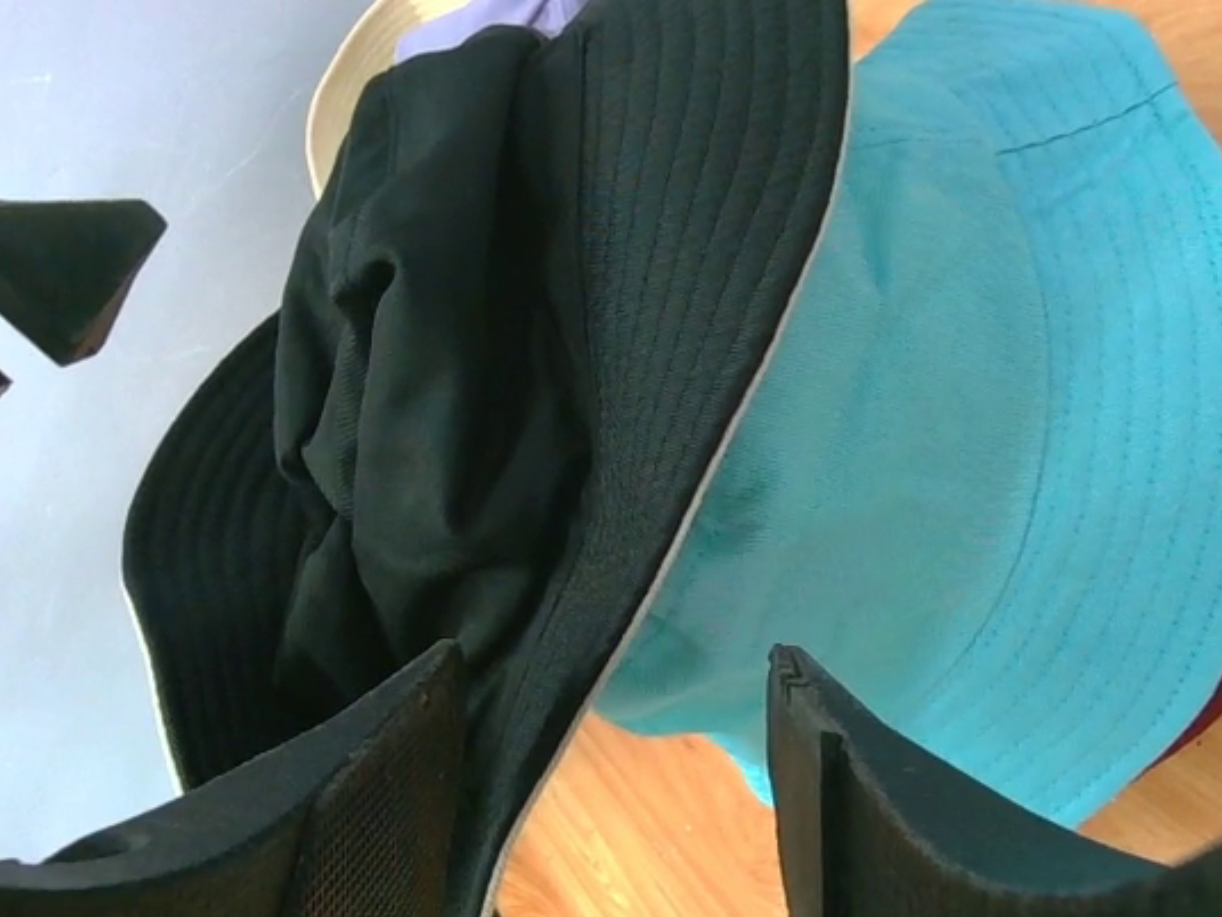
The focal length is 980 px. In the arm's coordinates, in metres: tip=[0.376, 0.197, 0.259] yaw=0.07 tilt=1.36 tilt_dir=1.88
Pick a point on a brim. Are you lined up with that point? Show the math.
Brim: at (705, 78)
Going straight down, the gripper lands at: (619, 670)
Offset right in the image ≈ 0.020 m
Offset up in the image ≈ 0.107 m
Image right, in the arm's axes = (cos(yaw), sin(yaw)) = (cos(0.07), sin(0.07)) = (0.998, 0.070)
Image up, in the arm's axes = (-sin(yaw), cos(yaw)) = (-0.070, 0.998)
Move = offset right * image right + offset up * image up = 0.020 * (0.998, 0.070) + 0.107 * (-0.070, 0.998) = (0.012, 0.108) m
New position = tip + move = (0.376, 0.197) + (0.012, 0.108) = (0.388, 0.305) m
Distance to move = sqrt(0.012^2 + 0.108^2) = 0.109 m
Lined up (within 0.02 m)? 0.109 >= 0.02, so no
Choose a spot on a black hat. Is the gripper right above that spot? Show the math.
Black hat: at (436, 457)
Going straight down, the gripper lands at: (619, 670)
Offset right in the image ≈ -0.036 m
Offset up in the image ≈ 0.046 m
Image right, in the arm's axes = (cos(yaw), sin(yaw)) = (cos(0.07), sin(0.07)) = (0.998, 0.070)
Image up, in the arm's axes = (-sin(yaw), cos(yaw)) = (-0.070, 0.998)
Move = offset right * image right + offset up * image up = -0.036 * (0.998, 0.070) + 0.046 * (-0.070, 0.998) = (-0.039, 0.043) m
New position = tip + move = (0.376, 0.197) + (-0.039, 0.043) = (0.337, 0.240) m
Distance to move = sqrt((-0.039)^2 + 0.043^2) = 0.058 m
Lined up (within 0.02 m)? 0.058 >= 0.02, so no
